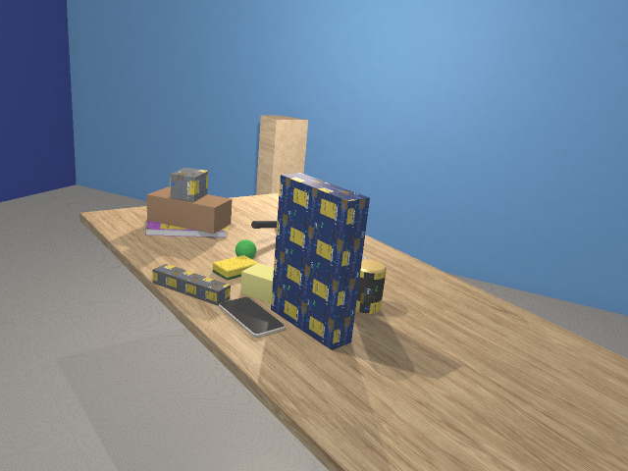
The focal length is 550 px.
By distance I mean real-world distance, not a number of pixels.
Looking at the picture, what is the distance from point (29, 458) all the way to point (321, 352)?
144.2 centimetres

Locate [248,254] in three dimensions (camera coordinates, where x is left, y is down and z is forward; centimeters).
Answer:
(17.4, 5.1, 146.4)

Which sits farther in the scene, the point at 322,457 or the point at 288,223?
the point at 288,223

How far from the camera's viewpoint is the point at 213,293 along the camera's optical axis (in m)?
1.228

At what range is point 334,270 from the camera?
105.0 cm

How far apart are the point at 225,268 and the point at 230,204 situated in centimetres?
35.8

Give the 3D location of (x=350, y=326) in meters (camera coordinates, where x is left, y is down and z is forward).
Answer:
(-0.074, 0.184, 1.108)

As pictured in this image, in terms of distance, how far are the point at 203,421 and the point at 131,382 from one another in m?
0.419

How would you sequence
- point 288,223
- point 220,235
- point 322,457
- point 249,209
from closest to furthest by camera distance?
point 322,457
point 288,223
point 220,235
point 249,209

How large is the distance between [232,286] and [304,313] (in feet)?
0.875

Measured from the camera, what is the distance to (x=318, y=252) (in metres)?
1.078

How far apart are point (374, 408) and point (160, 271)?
0.624m

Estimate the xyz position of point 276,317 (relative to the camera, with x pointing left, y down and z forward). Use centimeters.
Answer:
(8.3, 18.0, 120.4)

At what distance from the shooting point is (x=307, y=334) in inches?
45.06

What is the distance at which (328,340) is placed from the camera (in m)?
1.096

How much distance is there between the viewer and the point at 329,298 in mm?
1074

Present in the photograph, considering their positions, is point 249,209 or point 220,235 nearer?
point 220,235

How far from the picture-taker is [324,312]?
1092mm

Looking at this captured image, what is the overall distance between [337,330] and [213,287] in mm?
320

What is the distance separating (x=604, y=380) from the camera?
107.1 cm

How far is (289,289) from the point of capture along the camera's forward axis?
1.168m

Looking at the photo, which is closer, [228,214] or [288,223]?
[288,223]

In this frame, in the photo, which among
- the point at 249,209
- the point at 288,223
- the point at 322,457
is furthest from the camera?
the point at 249,209
